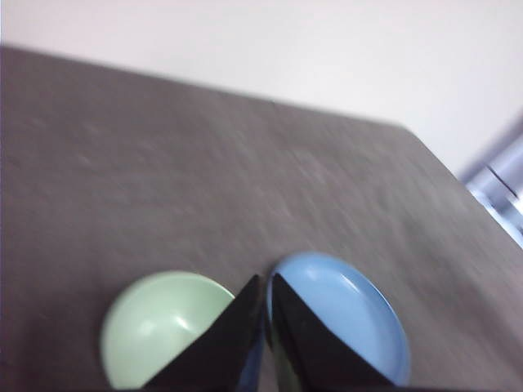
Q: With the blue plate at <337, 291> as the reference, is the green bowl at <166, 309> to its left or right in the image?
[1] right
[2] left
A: 2
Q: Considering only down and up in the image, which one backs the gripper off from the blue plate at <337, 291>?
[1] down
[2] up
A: 2
